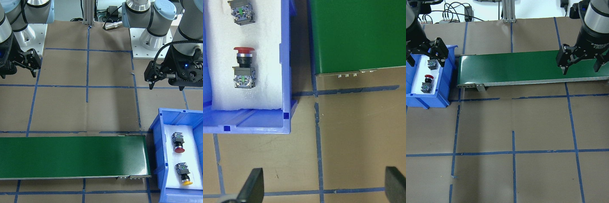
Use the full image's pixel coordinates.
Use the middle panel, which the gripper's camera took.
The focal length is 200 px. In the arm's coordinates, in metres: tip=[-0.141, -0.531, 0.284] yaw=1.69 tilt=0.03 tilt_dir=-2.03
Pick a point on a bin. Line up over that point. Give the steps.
Bin: at (286, 61)
Spot straight below the gripper: (316, 113)
Offset right in the picture ≈ -0.044 m
Offset up in the picture ≈ 0.104 m
Picture right, in the arm's axes = (cos(yaw), sin(yaw)) = (cos(1.69), sin(1.69)) = (-0.119, 0.993)
Picture up, in the arm's axes = (-sin(yaw), cos(yaw)) = (-0.993, -0.119)
Move = offset right × picture right + offset up × picture up = -0.044 × (-0.119, 0.993) + 0.104 × (-0.993, -0.119) = (-0.098, -0.056) m
New position = tip + move = (-0.141, -0.531) + (-0.098, -0.056) = (-0.239, -0.587) m
Length of the move = √((-0.098)² + (-0.056)²) = 0.113 m
Already lined up (within 0.02 m)? 0.113 ≥ 0.02, so no
